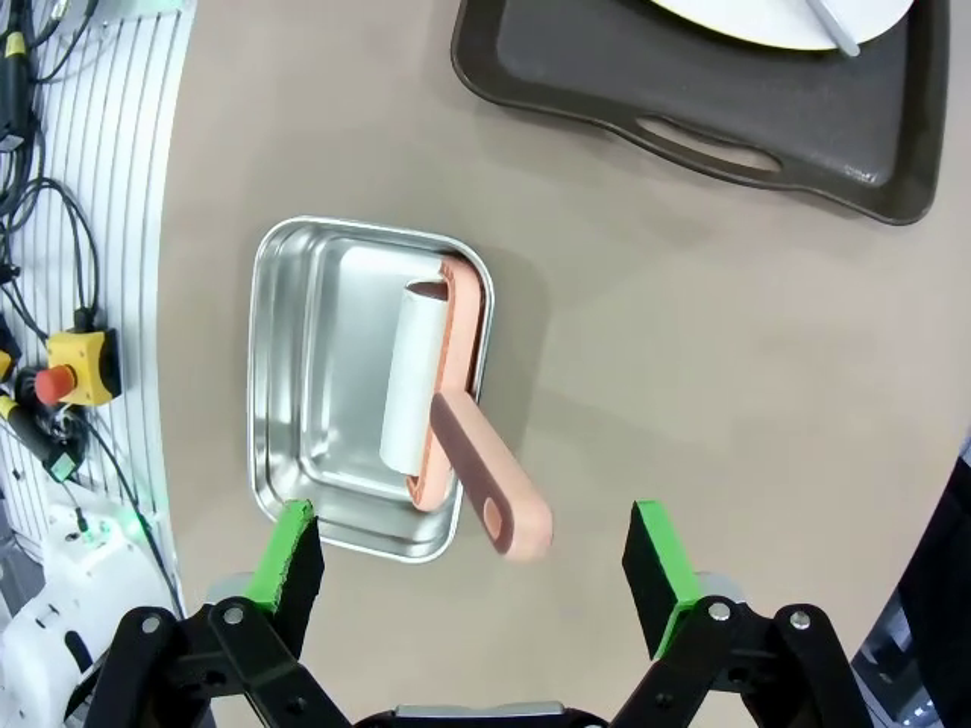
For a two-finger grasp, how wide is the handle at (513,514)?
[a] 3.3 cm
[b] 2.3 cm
[b] 2.3 cm
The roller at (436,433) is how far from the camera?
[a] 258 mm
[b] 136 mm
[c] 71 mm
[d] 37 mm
[a] 258 mm
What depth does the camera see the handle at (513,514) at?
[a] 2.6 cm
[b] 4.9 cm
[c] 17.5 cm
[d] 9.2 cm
[c] 17.5 cm
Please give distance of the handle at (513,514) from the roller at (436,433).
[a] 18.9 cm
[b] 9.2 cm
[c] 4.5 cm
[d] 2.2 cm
[b] 9.2 cm
